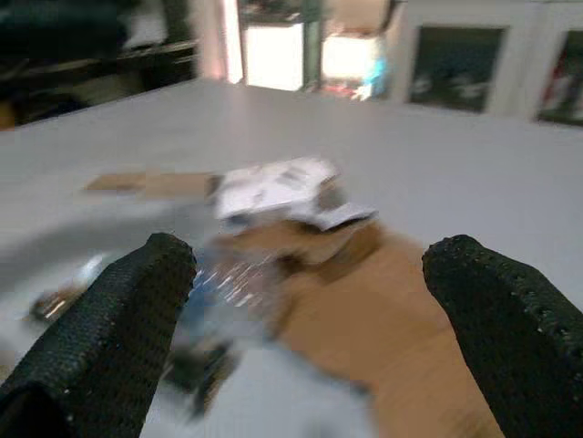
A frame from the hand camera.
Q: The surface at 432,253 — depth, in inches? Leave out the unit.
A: 4
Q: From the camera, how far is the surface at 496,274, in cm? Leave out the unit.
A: 7
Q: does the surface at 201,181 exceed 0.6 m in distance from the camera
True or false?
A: false
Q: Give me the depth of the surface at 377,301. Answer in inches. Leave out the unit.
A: 11
